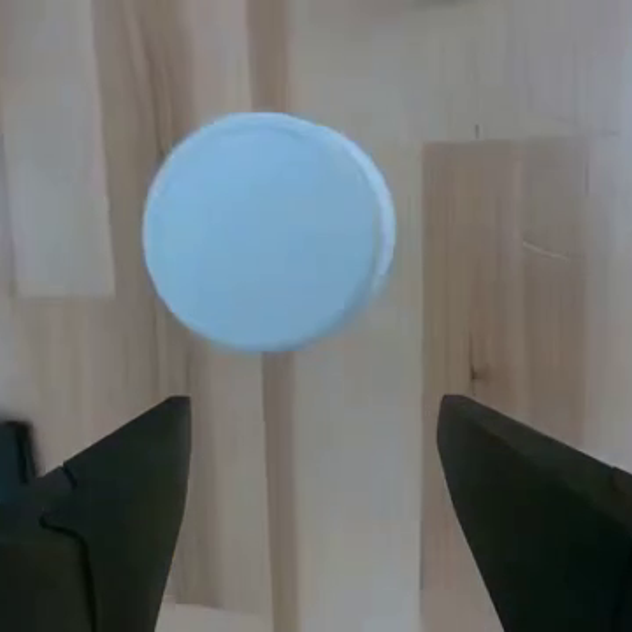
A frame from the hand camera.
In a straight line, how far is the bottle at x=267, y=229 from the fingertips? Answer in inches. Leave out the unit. 1.7
